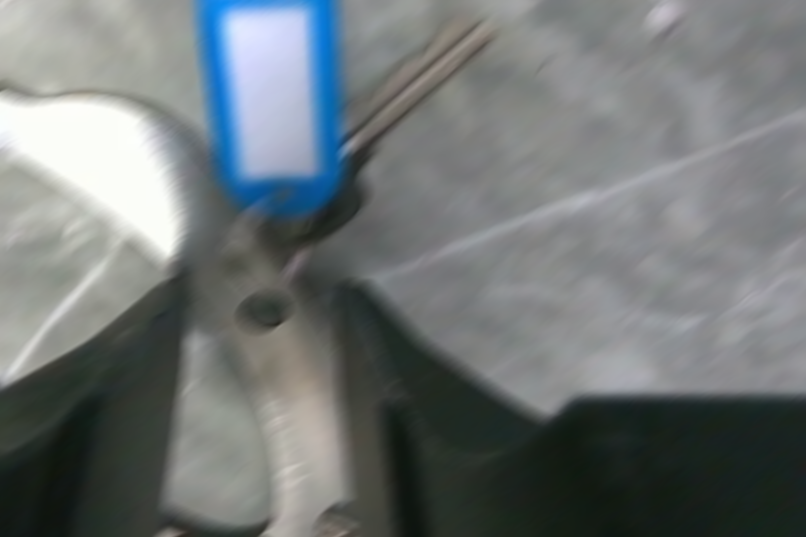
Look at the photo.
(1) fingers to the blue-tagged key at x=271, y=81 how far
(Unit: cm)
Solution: Close to 4.6 centimetres.
